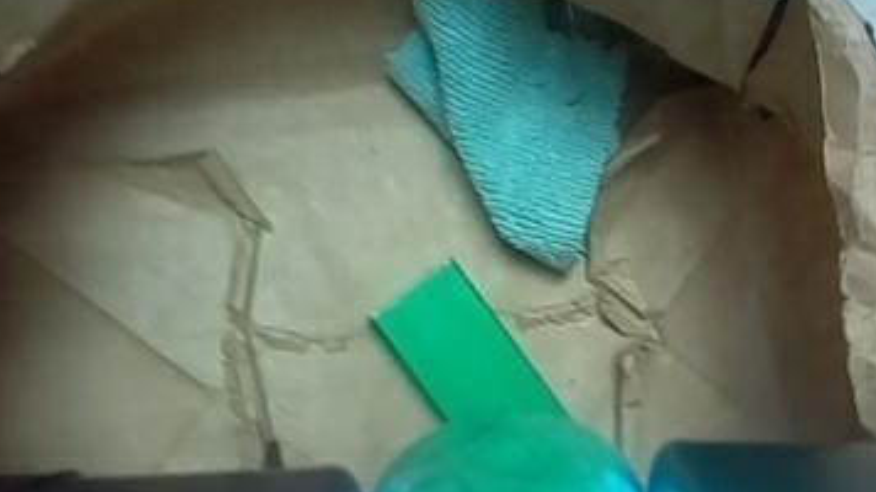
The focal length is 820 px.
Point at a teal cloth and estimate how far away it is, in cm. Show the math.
Location: (515, 72)
Edges: (396, 83), (613, 149)
Size in the image = √((613 − 396)² + (149 − 83)²) = 227 px
Real size ≈ 6.6 cm
Distance from the camera = focal length × real size / size in the image = 820 × 6.6 / 227 = 23.8 cm
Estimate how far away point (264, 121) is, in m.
0.240
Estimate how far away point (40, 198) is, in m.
0.228
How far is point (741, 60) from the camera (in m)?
0.196
